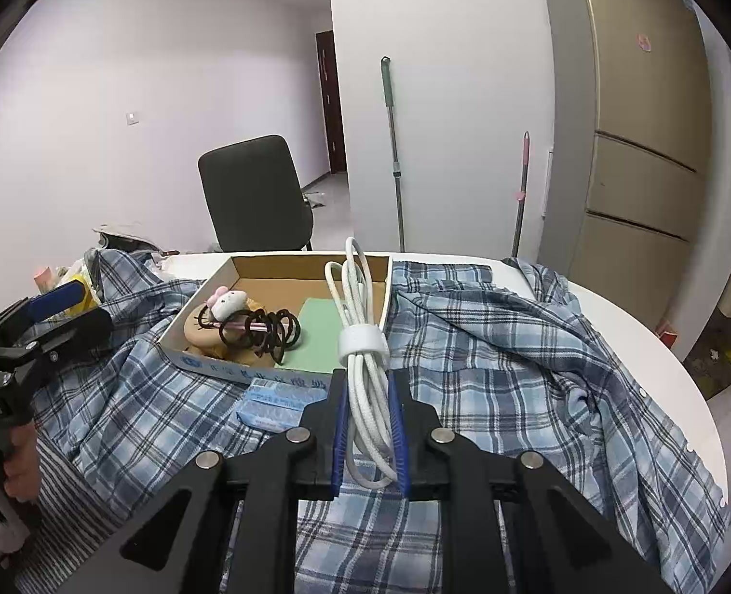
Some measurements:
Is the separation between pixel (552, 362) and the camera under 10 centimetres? No.
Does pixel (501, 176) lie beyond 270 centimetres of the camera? No.
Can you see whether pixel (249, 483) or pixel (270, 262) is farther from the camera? Pixel (270, 262) sits farther back.
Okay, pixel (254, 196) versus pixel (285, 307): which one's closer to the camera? The nearer one is pixel (285, 307).
